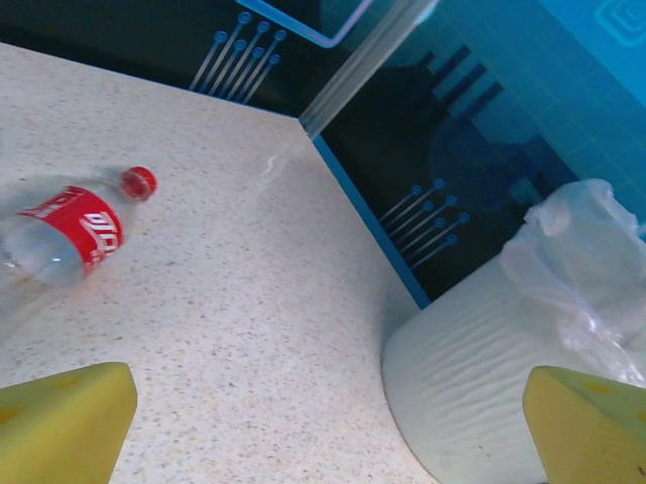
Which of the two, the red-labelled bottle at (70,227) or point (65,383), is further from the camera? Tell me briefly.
I'd go with the red-labelled bottle at (70,227).
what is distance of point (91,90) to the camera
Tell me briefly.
Approximately 446 mm.
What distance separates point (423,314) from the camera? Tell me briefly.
Approximately 494 mm.
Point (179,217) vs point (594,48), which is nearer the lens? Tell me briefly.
Pretty sure it's point (179,217).
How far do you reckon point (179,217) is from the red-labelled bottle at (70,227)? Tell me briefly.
~158 mm
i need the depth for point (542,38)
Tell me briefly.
Somewhere near 576 mm.
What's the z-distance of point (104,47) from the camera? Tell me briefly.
Depth: 480 mm.
